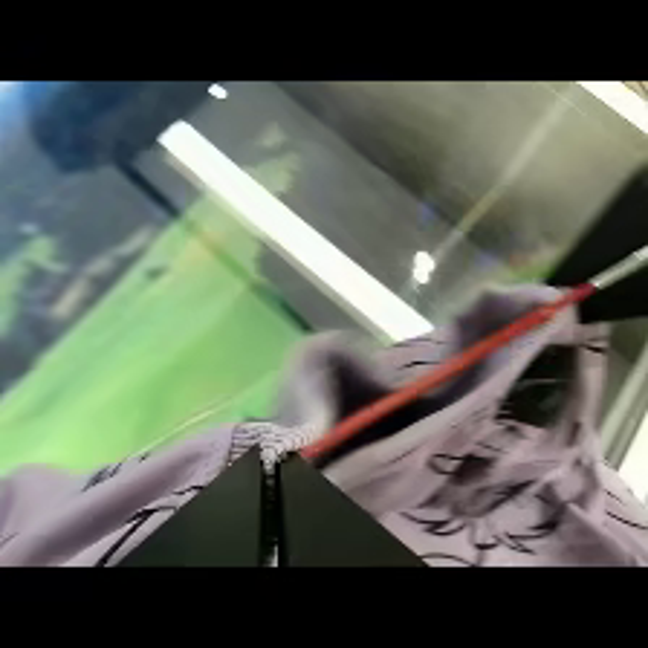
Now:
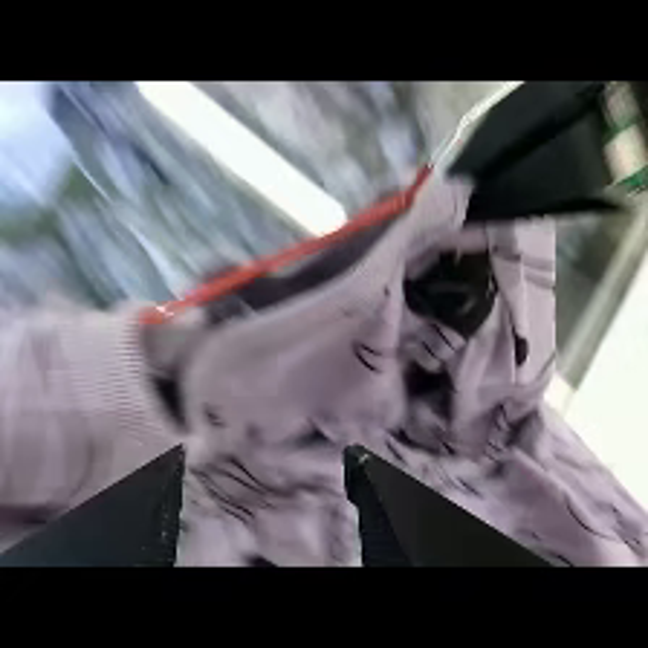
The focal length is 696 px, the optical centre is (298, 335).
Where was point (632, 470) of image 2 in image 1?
out of view
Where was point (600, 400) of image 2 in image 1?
out of view
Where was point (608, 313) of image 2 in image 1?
out of view
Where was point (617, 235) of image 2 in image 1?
out of view
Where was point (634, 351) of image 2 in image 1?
out of view
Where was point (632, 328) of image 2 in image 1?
out of view
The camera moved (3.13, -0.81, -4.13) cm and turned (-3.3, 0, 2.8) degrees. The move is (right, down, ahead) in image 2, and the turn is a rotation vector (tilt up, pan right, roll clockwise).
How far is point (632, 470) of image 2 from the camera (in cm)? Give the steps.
In image 1: out of view, so can't triangulate
Depth by eye ≈ 55.4 cm
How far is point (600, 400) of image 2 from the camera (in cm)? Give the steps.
In image 1: out of view, so can't triangulate
Depth by eye ≈ 58.1 cm
